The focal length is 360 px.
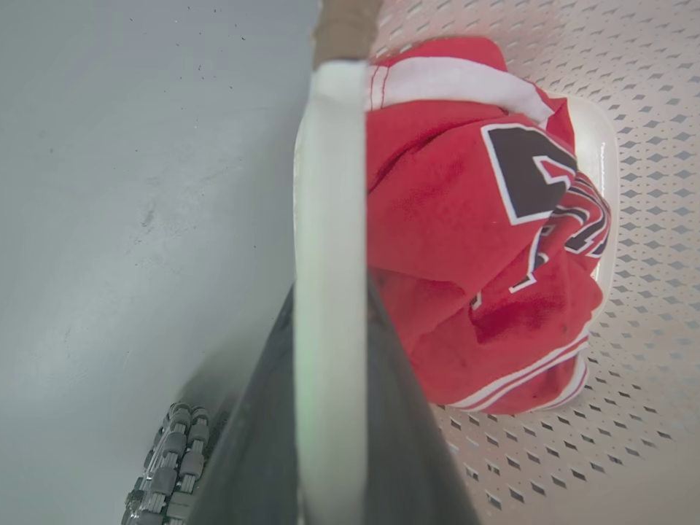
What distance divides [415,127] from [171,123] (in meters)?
0.300

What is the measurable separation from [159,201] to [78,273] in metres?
0.114

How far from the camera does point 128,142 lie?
14.20 inches

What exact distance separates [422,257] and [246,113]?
0.987 feet

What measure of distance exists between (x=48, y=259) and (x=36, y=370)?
0.411 ft

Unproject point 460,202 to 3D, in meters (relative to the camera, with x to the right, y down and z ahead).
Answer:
(0.053, -0.029, 0.171)

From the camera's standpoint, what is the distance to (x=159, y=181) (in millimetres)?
373

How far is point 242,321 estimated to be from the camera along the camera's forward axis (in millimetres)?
423

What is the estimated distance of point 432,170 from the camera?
0.173 metres

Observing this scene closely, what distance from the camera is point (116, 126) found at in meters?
0.356

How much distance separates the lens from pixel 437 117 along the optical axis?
184 mm

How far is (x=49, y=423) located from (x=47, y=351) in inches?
3.41

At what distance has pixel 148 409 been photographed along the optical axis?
41.2 centimetres

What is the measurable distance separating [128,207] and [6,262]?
0.138 metres

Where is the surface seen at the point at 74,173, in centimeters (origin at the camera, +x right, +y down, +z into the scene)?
(-28.5, -9.2, 35.4)

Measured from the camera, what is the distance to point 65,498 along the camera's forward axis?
0.407 m

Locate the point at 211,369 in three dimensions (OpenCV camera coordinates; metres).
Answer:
(-0.165, 0.127, 0.423)

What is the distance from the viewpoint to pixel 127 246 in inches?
14.80

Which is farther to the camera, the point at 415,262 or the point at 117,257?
the point at 117,257

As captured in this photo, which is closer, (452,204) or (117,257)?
(452,204)

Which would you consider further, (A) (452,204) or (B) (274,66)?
(B) (274,66)
